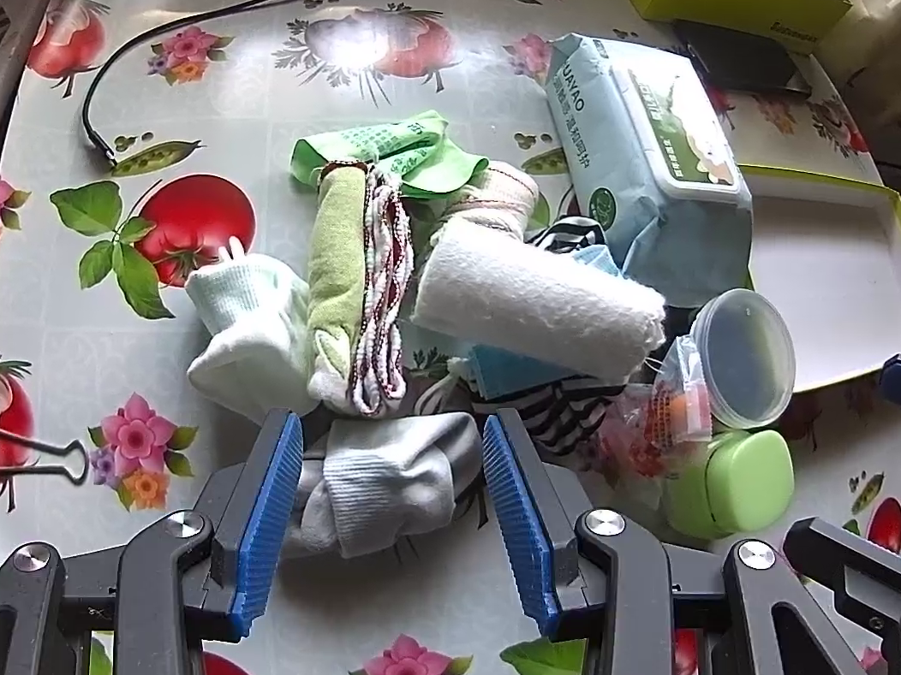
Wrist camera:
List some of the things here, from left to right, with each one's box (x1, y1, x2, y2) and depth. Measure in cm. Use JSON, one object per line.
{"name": "white sock", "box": [186, 249, 316, 423], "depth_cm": 21.0}
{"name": "white sock", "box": [287, 412, 481, 558], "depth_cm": 19.6}
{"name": "green rolled cloth", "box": [290, 110, 488, 199], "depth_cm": 28.8}
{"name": "green rolled cloth", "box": [307, 166, 367, 412], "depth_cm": 21.7}
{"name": "white rolled towel", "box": [411, 219, 664, 382], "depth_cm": 21.2}
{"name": "blue wet wipes package", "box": [467, 245, 620, 400], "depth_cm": 22.8}
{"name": "blue wet wipes package", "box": [546, 34, 752, 308], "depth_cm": 24.2}
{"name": "green plastic jar", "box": [663, 429, 794, 540], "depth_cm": 19.2}
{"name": "clear plastic container", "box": [691, 288, 796, 429], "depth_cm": 22.2}

